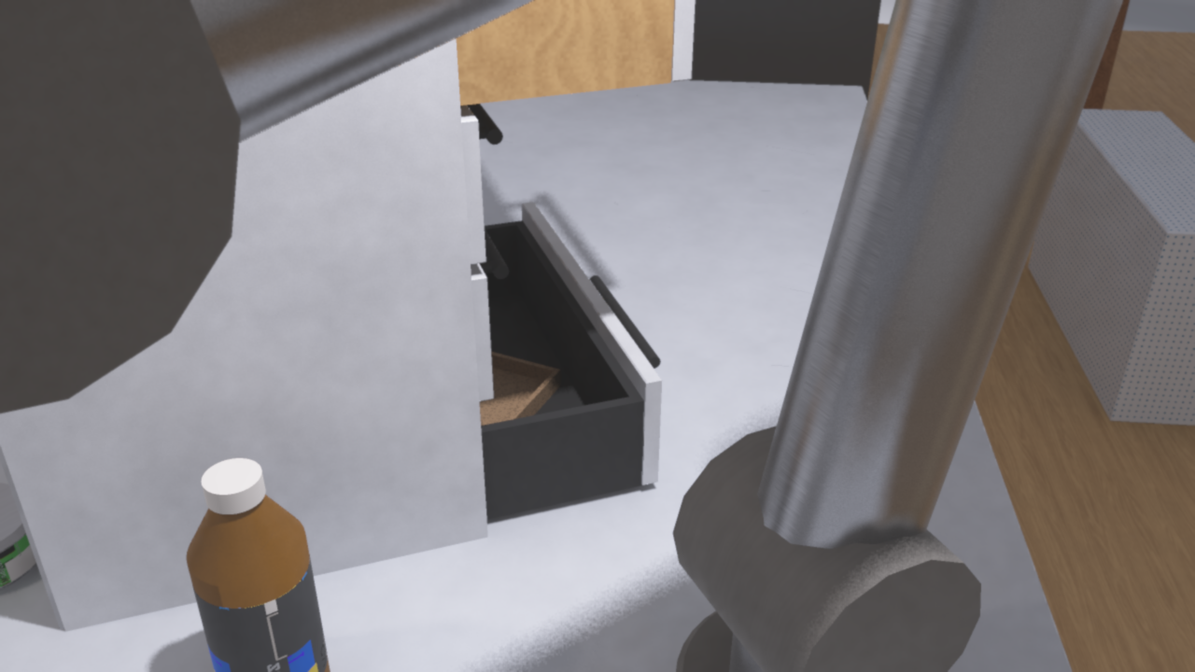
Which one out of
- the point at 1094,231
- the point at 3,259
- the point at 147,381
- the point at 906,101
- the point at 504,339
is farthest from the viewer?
the point at 1094,231

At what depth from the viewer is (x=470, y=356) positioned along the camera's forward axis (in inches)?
26.38

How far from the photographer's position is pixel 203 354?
0.611 m

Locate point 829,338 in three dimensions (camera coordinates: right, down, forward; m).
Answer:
(0.102, 0.001, 0.473)

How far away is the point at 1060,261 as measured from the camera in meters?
2.616

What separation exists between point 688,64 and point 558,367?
0.353 meters

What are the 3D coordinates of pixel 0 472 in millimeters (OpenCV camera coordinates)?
(-448, 103, 808)

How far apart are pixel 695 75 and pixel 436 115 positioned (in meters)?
1.269

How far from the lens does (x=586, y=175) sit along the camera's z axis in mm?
1307

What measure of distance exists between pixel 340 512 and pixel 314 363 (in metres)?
0.115

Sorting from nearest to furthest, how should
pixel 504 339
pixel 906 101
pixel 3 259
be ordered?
1. pixel 3 259
2. pixel 906 101
3. pixel 504 339

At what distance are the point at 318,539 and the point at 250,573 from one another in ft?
0.477

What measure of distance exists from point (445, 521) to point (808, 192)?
703 mm

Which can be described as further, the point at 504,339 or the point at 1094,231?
the point at 1094,231

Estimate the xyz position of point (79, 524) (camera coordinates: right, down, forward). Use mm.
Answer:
(-307, 111, 638)

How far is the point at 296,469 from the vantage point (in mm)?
669

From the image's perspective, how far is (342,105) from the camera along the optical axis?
567mm

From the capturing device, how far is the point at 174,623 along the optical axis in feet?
2.224

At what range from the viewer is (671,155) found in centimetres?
136.3

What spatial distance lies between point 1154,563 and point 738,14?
1.198 m

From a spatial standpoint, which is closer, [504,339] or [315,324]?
[315,324]

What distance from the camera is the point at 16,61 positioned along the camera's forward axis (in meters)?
0.186

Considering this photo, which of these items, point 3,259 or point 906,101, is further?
point 906,101
